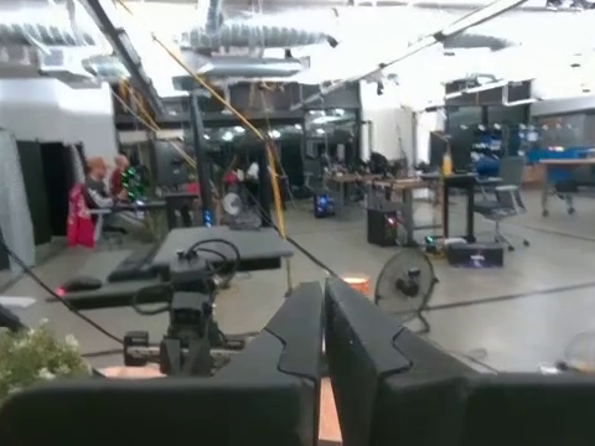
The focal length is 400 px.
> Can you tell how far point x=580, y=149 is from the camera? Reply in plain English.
Point x=580, y=149 is at a depth of 498.7 centimetres.
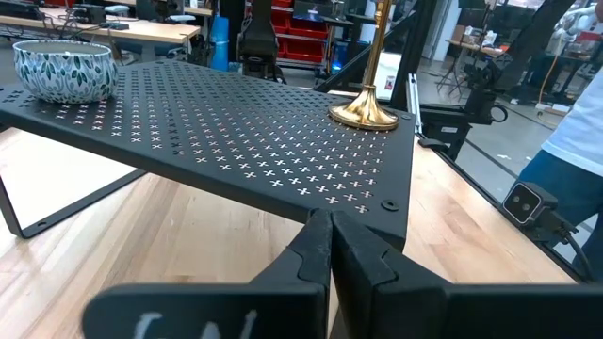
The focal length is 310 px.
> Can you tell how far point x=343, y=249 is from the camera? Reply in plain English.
Point x=343, y=249 is at a depth of 8.3 centimetres.
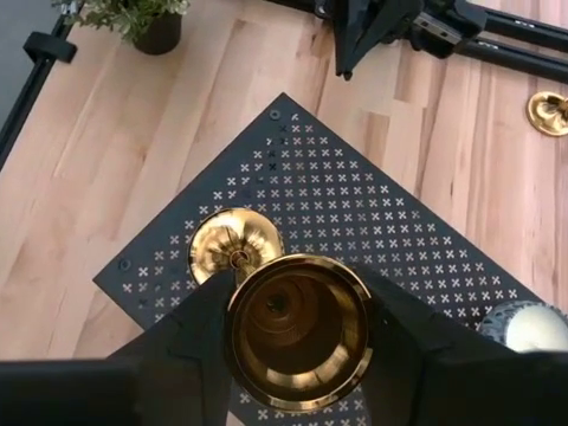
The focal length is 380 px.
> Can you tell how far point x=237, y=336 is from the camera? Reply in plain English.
Point x=237, y=336 is at a depth of 8.4 centimetres.
